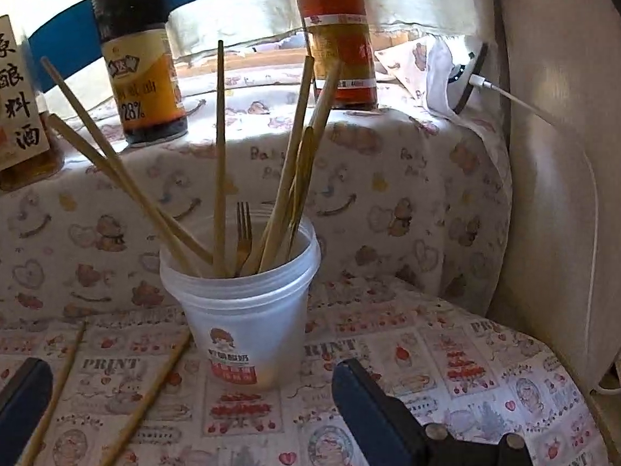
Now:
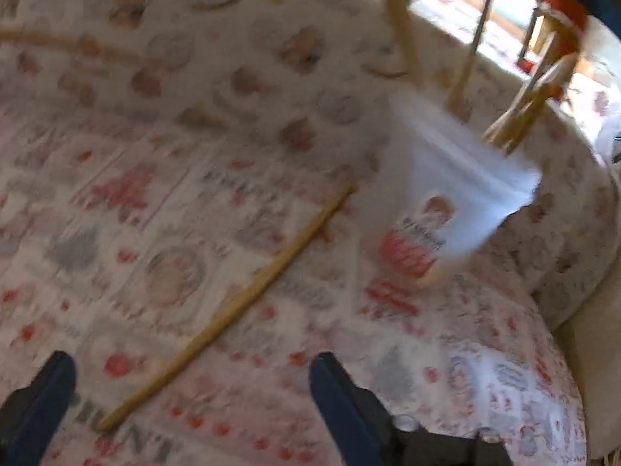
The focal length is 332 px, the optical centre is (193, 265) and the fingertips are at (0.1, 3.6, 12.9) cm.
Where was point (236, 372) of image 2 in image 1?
out of view
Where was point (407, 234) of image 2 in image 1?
[219, 360]
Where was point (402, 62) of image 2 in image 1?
[183, 200]
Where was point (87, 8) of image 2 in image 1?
out of view
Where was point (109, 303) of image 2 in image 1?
out of view
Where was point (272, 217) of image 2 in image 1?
[132, 381]
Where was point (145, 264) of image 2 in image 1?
[52, 448]
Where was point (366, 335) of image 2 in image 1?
[213, 450]
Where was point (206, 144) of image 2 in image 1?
[85, 332]
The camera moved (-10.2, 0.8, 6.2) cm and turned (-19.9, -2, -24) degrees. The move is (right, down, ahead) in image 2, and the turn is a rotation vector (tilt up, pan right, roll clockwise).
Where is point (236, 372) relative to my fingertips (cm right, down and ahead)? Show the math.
Same point in image 1: out of view, so can't triangulate
Depth by eye ≈ 13.3 cm
Right of the camera ≈ 1.8 cm
Down from the camera ≈ 4.5 cm
From the fingertips = (right, down, depth) − fingertips = (1.8, 4.5, 13.3) − (0.1, 3.6, 12.9) = (1.7, 0.9, 0.4) cm
Between the fingers? yes
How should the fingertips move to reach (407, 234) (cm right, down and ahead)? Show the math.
Same point in image 1: (219, 360)
Lens distortion: too large to triangulate
Depth by eye ≈ 15.0 cm
Right of the camera ≈ 11.5 cm
Down from the camera ≈ -1.6 cm
From the fingertips = (right, down, depth) − fingertips = (11.5, -1.6, 15.0) − (0.1, 3.6, 12.9) = (11.4, -5.2, 2.1) cm
Between the fingers? no
